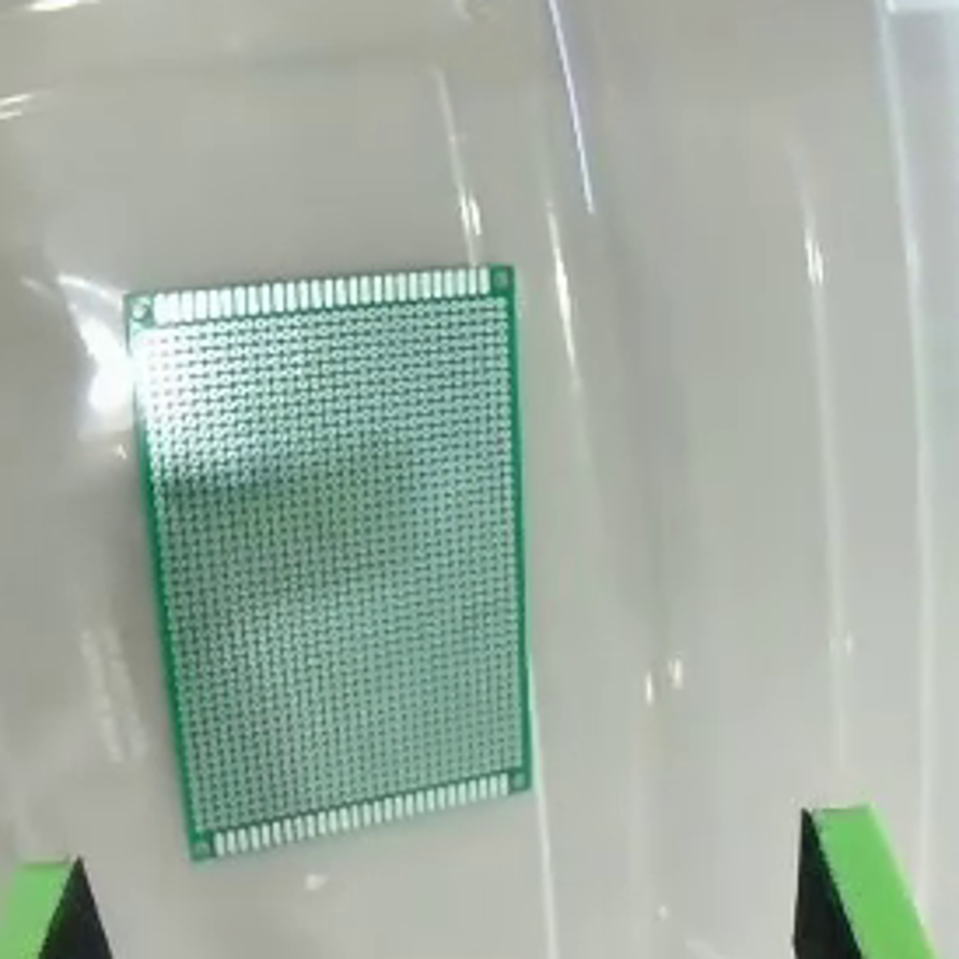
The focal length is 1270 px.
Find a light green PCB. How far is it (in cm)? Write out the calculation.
Position in the image: (334, 568)
Edge pixels: (319, 279), (366, 823)
Apparent size = sqrt((366 - 319)^2 + (823 - 279)^2) = 546 px
Actual size ≈ 12.1 cm
Distance = focal length * actual size / apparent size = 1270 * 12.1 / 546 = 28.1 cm
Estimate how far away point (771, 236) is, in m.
0.225
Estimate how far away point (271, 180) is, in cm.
24.5
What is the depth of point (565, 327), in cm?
27.4
